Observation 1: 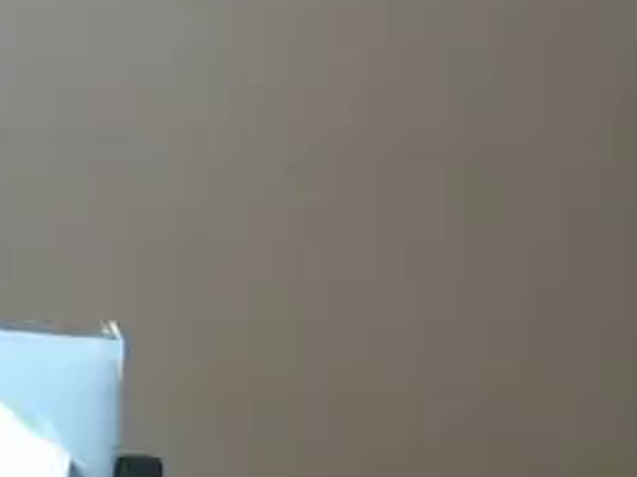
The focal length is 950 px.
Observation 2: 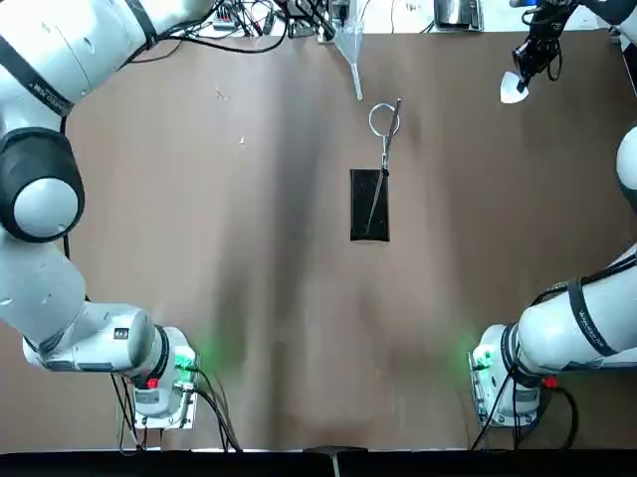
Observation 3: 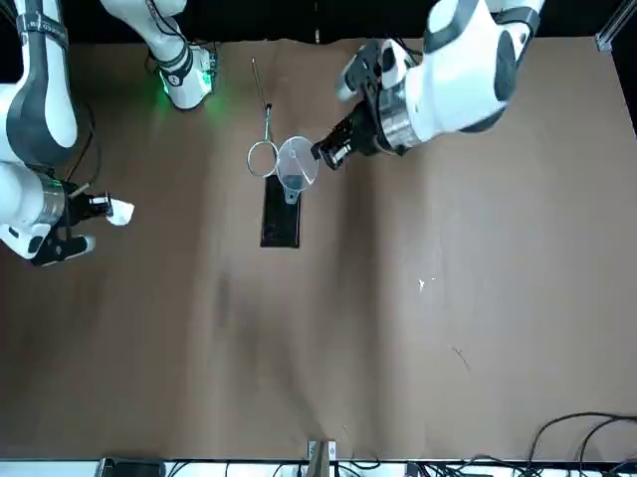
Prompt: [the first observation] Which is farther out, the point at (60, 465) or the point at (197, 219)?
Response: The point at (197, 219).

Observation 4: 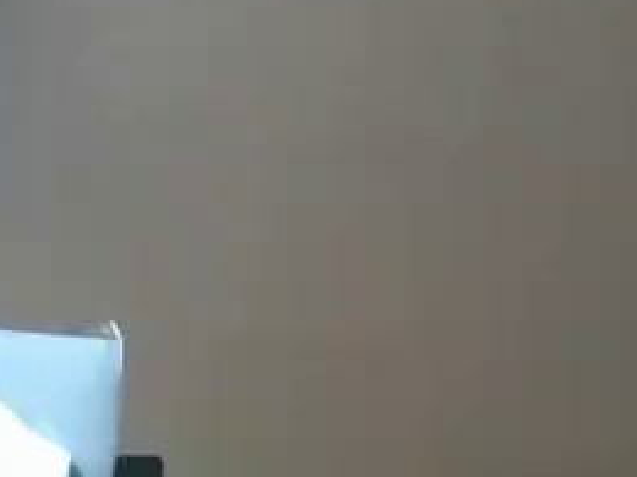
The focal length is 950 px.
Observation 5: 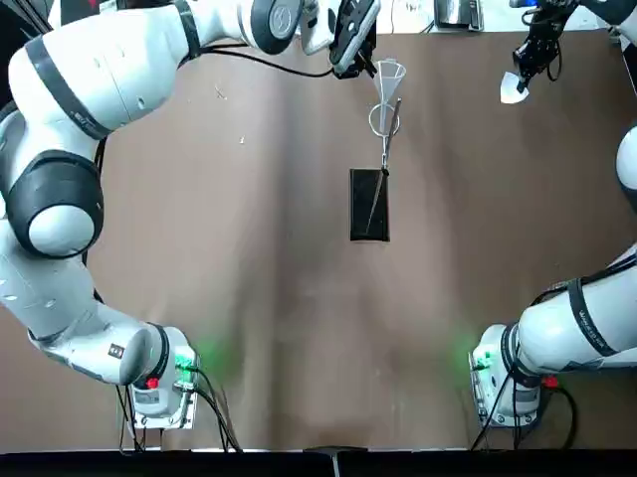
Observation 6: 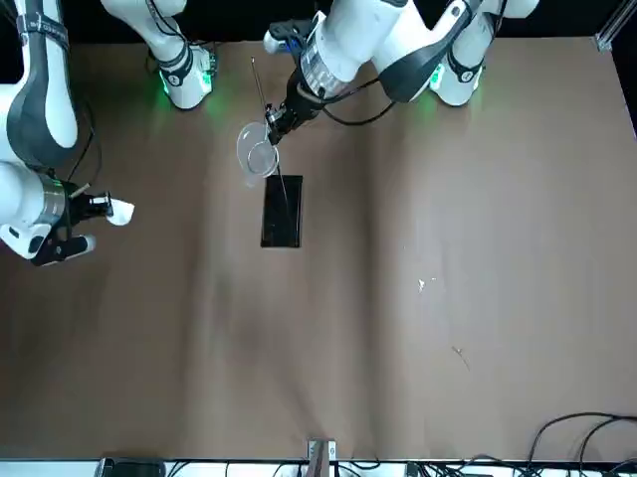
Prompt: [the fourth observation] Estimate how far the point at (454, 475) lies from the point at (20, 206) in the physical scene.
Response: 27.6 centimeters.

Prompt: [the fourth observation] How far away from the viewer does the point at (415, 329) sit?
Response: 49.5 centimeters.

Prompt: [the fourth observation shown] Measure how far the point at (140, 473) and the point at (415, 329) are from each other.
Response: 36.2 centimeters.

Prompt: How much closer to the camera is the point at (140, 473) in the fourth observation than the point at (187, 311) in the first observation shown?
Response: 34.5 centimeters.

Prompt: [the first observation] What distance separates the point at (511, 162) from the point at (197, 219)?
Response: 14.8 centimeters.

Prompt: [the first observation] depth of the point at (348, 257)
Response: 47.3 centimeters.

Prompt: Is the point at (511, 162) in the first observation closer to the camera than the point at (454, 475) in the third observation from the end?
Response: Yes.

